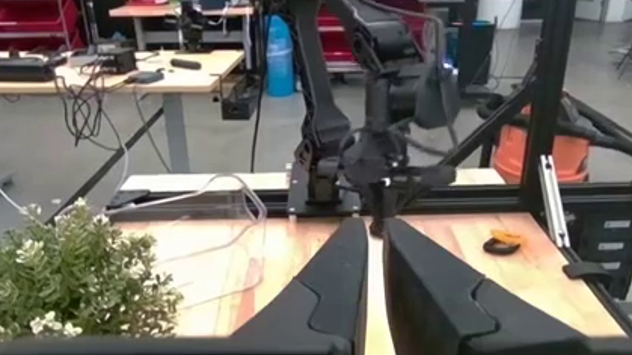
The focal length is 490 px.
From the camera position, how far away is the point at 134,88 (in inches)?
76.95

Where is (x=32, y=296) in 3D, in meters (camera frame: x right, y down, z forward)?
(-0.216, 0.091, 0.381)

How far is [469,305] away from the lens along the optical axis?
6.6 cm

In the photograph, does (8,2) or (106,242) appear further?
(8,2)

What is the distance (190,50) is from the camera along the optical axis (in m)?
2.621

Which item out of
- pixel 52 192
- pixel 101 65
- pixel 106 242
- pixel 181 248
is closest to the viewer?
pixel 106 242

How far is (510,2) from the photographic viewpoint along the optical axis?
3.974 m

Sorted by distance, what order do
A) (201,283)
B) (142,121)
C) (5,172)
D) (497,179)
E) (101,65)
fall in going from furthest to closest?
(142,121) → (5,172) → (101,65) → (497,179) → (201,283)

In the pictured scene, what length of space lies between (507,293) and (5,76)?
2.431 metres

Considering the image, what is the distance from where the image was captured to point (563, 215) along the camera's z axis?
77.1 centimetres

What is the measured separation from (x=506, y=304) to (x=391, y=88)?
1.783 feet

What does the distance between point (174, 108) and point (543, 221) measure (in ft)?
6.326

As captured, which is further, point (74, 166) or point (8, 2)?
point (8, 2)

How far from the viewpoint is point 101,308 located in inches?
15.98

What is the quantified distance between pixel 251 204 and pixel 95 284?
0.471 m

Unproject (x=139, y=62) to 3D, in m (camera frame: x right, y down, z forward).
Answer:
(-0.834, -0.544, 2.315)

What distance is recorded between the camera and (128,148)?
3.293m

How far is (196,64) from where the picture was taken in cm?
228.5

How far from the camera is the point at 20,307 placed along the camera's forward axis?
377 mm

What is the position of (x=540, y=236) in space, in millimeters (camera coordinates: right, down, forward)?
(362, 95, 778)

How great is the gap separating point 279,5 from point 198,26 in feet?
6.390

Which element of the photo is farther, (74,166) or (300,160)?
(74,166)

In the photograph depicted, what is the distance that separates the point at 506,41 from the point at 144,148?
10.028 ft
